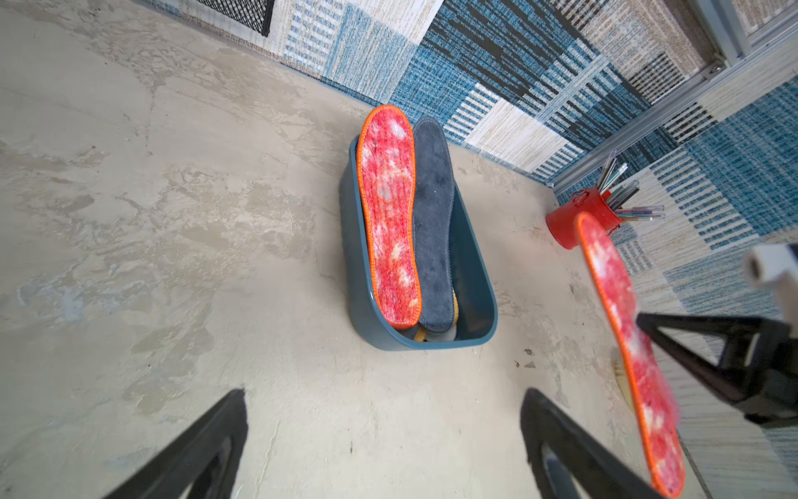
required lateral move for the dark grey insole at 434,225 - Right.
jaw tips to the storage box forward along the gripper's axis - 0.154m.
red-white mottled insole position in the image - 388,225
